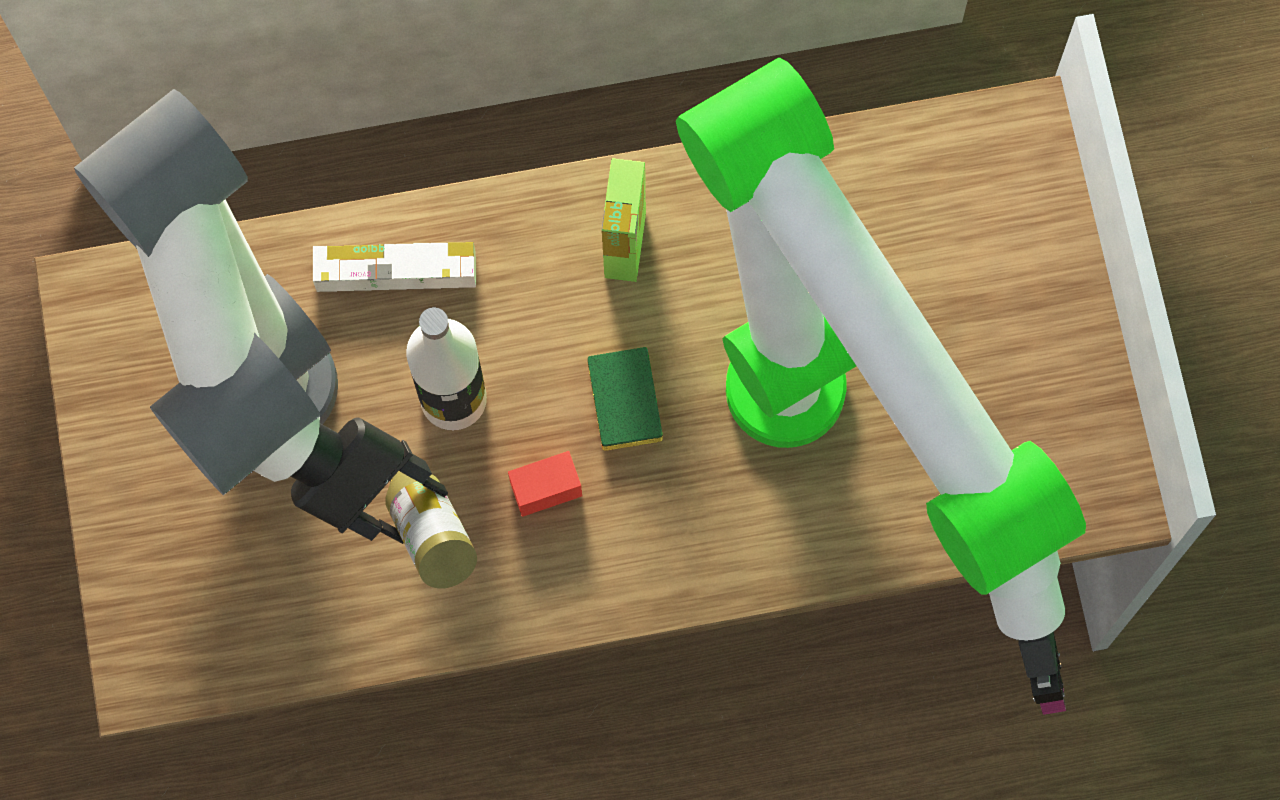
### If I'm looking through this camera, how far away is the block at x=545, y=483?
approximately 3.24 m

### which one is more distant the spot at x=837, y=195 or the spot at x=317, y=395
the spot at x=317, y=395

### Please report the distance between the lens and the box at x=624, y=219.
approximately 3.19 m

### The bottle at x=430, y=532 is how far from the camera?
approximately 2.86 m

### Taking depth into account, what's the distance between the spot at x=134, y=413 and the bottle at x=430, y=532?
approximately 0.60 m

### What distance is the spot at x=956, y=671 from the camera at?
approximately 3.87 m

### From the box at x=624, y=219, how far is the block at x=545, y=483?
approximately 0.31 m

